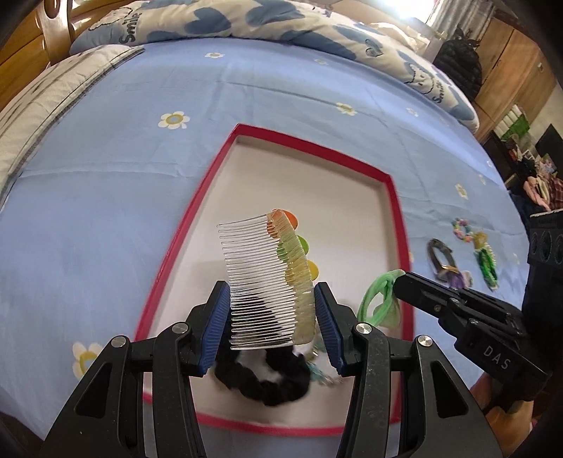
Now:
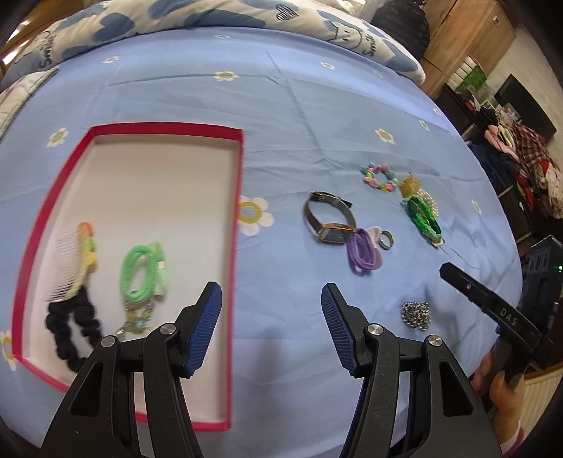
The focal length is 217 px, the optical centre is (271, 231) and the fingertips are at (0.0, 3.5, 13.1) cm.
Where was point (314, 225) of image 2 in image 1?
[436, 266]
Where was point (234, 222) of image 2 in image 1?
[406, 259]
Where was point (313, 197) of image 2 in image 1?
[433, 243]
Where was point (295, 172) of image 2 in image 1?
[418, 219]
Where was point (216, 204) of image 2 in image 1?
[378, 239]
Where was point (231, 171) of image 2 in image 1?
[382, 211]
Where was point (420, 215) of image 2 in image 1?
[485, 264]
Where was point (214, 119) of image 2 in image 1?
[355, 154]
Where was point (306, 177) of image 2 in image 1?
[424, 224]
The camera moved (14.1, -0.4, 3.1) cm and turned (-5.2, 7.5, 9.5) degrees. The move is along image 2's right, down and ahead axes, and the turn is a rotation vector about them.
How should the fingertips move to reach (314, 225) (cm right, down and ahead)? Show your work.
Match in image 1: (436, 266)
Lens distortion: too large to triangulate
Estimated depth: about 21.5 cm
Right of the camera = (x - centre x) * depth / focal length = (314 - 271) * 21.5 / 217 = 4.3 cm
Down from the camera = (y - centre y) * depth / focal length = (225 - 231) * 21.5 / 217 = -0.6 cm
Offset = (right, down, depth) - fingertips = (4.3, -0.6, 21.5) - (0.0, 3.5, 13.1) = (4.3, -4.1, 8.4) cm
Between the fingers? no
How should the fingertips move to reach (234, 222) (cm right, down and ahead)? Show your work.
Match in image 1: (406, 259)
Lens distortion: too large to triangulate
Estimated depth: about 18.3 cm
Right of the camera = (x - centre x) * depth / focal length = (234 - 271) * 18.3 / 217 = -3.1 cm
Down from the camera = (y - centre y) * depth / focal length = (222 - 231) * 18.3 / 217 = -0.8 cm
Offset = (right, down, depth) - fingertips = (-3.1, -0.8, 18.3) - (0.0, 3.5, 13.1) = (-3.1, -4.3, 5.2) cm
Between the fingers? no
